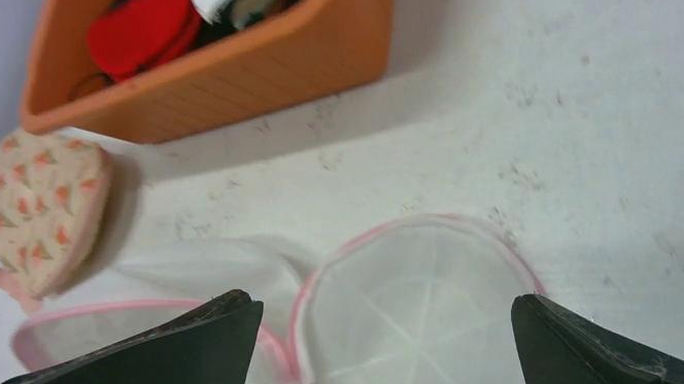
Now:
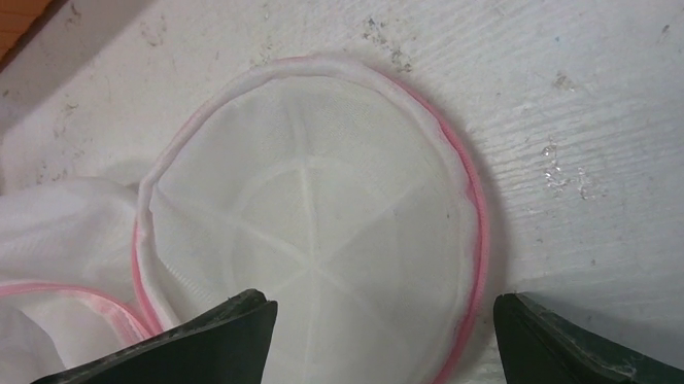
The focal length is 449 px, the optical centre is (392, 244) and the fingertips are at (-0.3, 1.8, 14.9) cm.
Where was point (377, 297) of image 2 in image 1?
[463, 380]
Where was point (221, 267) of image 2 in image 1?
[349, 329]
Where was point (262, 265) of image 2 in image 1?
[380, 337]
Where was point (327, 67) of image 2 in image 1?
[469, 228]
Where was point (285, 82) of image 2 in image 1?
[435, 229]
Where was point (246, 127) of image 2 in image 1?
[404, 247]
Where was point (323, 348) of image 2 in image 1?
out of view
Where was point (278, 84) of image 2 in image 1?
[430, 229]
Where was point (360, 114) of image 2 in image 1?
[478, 262]
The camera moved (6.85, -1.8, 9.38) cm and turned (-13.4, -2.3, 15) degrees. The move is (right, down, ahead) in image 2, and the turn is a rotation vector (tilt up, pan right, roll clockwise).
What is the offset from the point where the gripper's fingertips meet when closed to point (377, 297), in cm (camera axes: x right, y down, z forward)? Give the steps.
Match in image 1: (463, 380)
Lens distortion: small
With the camera's turn undone = (463, 380) rotated by (13.4, 2.3, -15) degrees = (497, 249)
Shift in x = 497 - 377 = 120 px
Pixels from centre = 497 - 392 = 105 px
Depth = (focal length · move right - pixels from centre · move ahead) / shift = (449 · 6.85 - 105 · 9.38) / 120 = (3075.65 - 984.9) / 120 = 2090.75 / 120 = 17.4 cm
Right of the camera = (x - centre x) · depth / focal length = (377 - 392) · 17.4 / 449 = -0.6 cm
Down from the camera = (y - centre y) · depth / focal length = (297 - 244) · 17.4 / 449 = 2.1 cm
From the fingertips = (right, down, depth) - fingertips = (-0.6, 2.1, 17.4) - (-0.3, 1.8, 14.9) = (-0.3, 0.3, 2.5) cm
Between the fingers? no
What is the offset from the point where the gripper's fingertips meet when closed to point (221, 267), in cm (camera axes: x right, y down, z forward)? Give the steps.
Match in image 1: (349, 329)
Lens distortion: small
With the camera's turn undone = (349, 329) rotated by (13.4, 2.3, -15) degrees = (377, 230)
Shift in x = 377 - 221 = 156 px
Pixels from centre = 377 - 392 = -15 px
Depth = (focal length · move right - pixels from centre · move ahead) / shift = (449 · 6.85 - (-15) · 9.38) / 156 = (3075.65 - (-140.7)) / 156 = 3216.35 / 156 = 20.6 cm
Right of the camera = (x - centre x) · depth / focal length = (221 - 392) · 20.6 / 449 = -7.8 cm
Down from the camera = (y - centre y) · depth / focal length = (267 - 244) · 20.6 / 449 = 1.1 cm
From the fingertips = (right, down, depth) - fingertips = (-7.8, 1.1, 20.6) - (-0.3, 1.8, 14.9) = (-7.5, -0.7, 5.7) cm
Between the fingers? no
